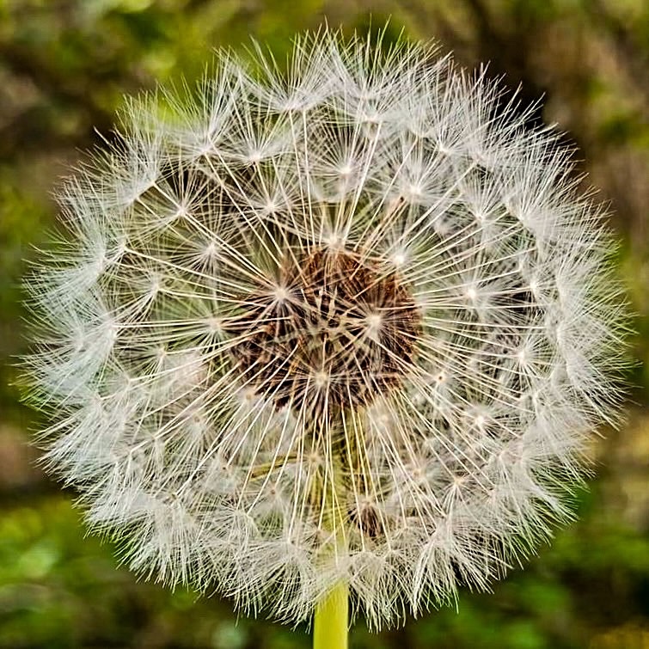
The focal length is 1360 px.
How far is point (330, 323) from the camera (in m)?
0.099
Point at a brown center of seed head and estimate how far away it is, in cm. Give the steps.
Position in the image: (327, 333)
Edge pixels: (237, 361), (414, 306)
Size in pixels = √((414 − 237)² + (361 − 306)²) = 185 px
Physical size ≈ 1.4 cm
Distance from the camera = focal length × physical size ÷ size in pixels = 1360 × 1.4 ÷ 185 = 10.3 cm
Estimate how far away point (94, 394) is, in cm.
10.8
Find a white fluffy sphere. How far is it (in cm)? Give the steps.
Position in the image: (328, 332)
Edge pixels: (45, 431), (608, 241)
Size in pixels = √((608 − 45)² + (431 − 241)²) = 594 px
Physical size ≈ 4.6 cm
Distance from the camera = focal length × physical size ÷ size in pixels = 1360 × 4.6 ÷ 594 = 10.5 cm
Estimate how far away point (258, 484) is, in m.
0.105
